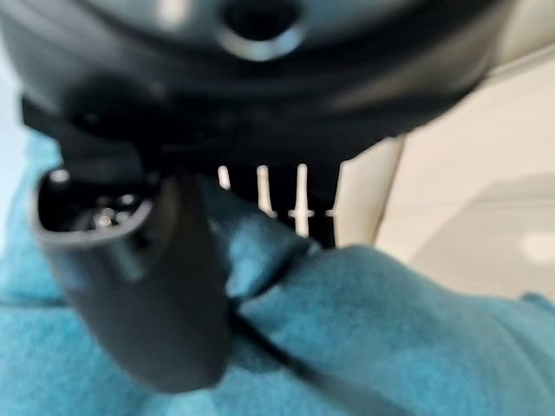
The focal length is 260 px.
Prompt: Judging by depth only, is the surface at <476, 332> nearer to the viewer than the surface at <153, 313>? Return JSON.
Response: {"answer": false}

Prompt: the surface at <231, 149> or the surface at <389, 36> nearer to camera
Return JSON.
Response: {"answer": "surface at <389, 36>"}

Prompt: Answer this for the image: the surface at <389, 121> closer to the camera than the surface at <489, 325>? Return JSON.
Response: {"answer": true}

Prompt: What depth does the camera see the surface at <182, 261> at? Give it in meters. Return JSON.
Response: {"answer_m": 0.066}

